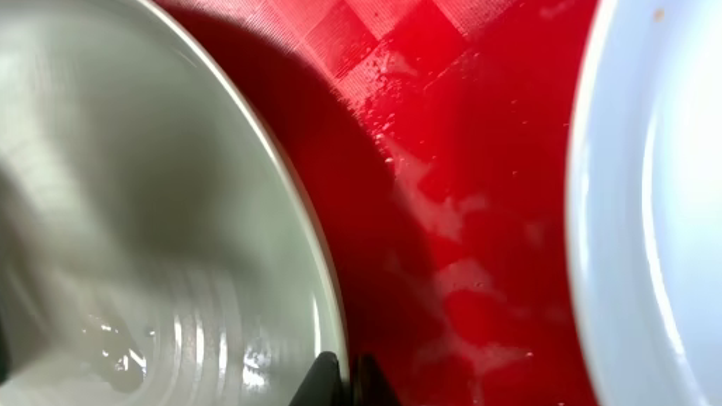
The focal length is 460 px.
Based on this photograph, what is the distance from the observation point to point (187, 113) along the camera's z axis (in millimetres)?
102

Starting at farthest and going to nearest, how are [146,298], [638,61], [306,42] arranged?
[146,298], [306,42], [638,61]

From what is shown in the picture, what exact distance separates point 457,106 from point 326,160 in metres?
0.030

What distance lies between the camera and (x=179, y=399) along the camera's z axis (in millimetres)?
118

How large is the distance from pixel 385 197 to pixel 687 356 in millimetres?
60

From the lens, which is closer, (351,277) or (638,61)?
(638,61)

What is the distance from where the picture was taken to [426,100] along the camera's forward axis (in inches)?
3.56

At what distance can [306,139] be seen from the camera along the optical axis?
3.94 inches

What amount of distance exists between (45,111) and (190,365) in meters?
0.078

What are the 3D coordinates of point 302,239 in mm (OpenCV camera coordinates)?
(-13, 8, 98)

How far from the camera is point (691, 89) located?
7.2cm

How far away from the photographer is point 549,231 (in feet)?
0.282

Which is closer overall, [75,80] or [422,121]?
[422,121]

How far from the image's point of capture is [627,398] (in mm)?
76

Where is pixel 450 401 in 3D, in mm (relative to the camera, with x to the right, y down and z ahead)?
(19, 42, 97)

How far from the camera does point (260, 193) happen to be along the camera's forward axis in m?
0.100

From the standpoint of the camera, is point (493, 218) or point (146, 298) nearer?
point (493, 218)

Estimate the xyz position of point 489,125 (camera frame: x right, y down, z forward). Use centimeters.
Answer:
(2.4, -1.5, 8.7)

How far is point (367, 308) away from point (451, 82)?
51 millimetres

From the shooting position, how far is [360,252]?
10.0 cm

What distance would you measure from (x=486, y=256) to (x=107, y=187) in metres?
0.095

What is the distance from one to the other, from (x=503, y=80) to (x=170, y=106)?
7.3 cm

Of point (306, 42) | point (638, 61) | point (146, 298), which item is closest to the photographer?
point (638, 61)
